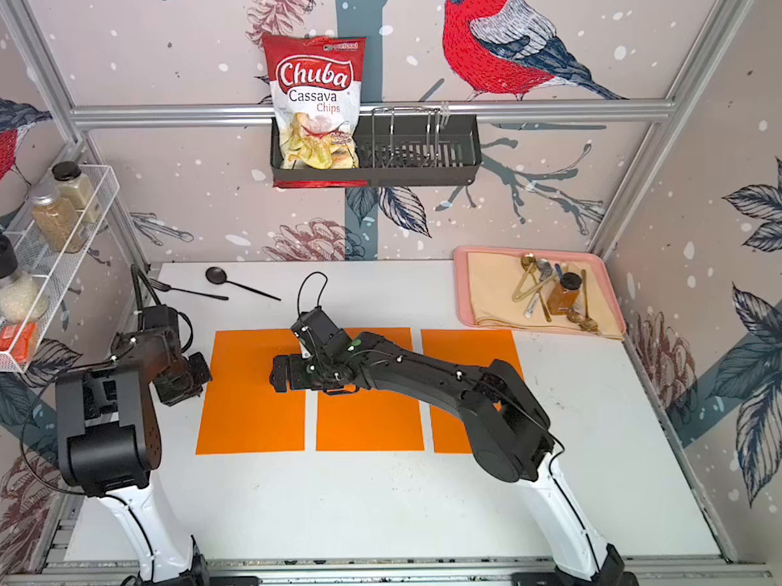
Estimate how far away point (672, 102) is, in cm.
92.8
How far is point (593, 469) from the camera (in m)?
0.91
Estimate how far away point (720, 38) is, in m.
0.83
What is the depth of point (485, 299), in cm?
114.8
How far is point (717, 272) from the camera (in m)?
0.87
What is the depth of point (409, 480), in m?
0.88
